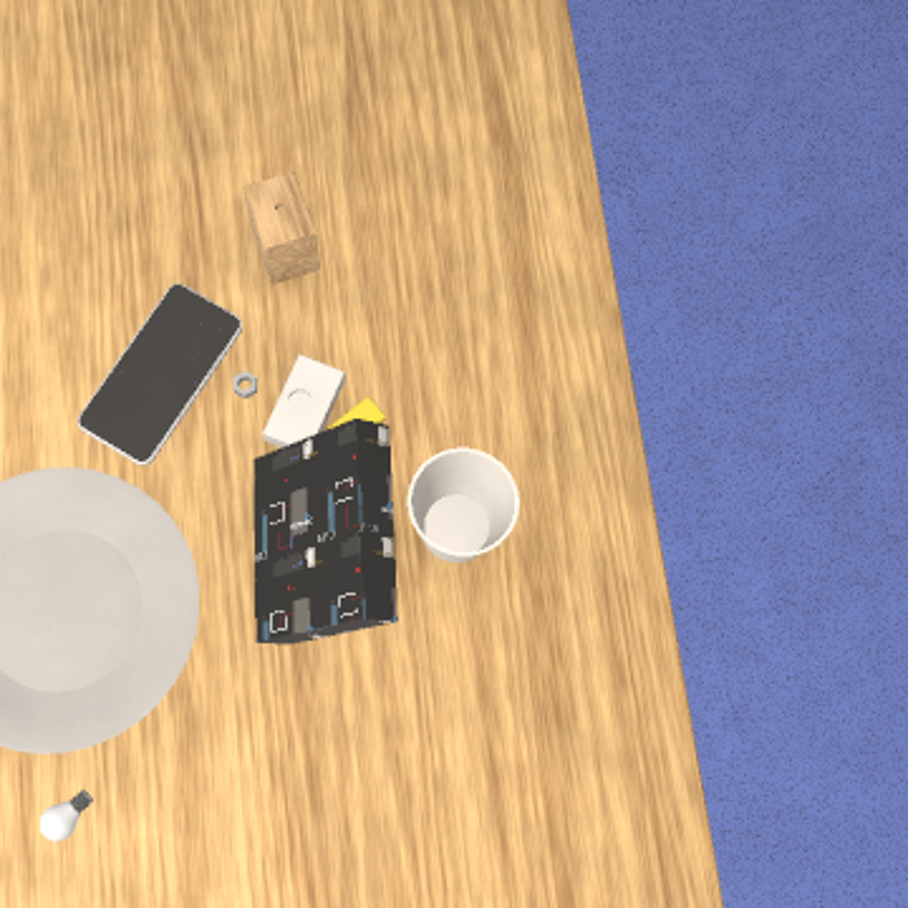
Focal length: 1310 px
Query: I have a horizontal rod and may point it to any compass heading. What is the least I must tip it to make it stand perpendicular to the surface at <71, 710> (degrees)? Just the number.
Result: 69
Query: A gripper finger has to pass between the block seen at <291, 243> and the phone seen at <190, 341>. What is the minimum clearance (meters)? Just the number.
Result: 0.04
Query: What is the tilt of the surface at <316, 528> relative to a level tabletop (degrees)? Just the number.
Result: 50
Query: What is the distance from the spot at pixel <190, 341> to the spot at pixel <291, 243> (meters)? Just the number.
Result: 0.13
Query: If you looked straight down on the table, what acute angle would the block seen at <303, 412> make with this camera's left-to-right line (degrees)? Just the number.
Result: 68
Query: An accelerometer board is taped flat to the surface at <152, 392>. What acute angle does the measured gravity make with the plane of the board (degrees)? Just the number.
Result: 90
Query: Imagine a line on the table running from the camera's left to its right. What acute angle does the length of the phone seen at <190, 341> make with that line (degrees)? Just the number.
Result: 59
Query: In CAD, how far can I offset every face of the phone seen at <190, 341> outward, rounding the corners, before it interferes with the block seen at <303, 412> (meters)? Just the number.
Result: 0.06
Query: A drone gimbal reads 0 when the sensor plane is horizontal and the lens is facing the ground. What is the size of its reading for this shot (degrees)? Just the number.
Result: 16
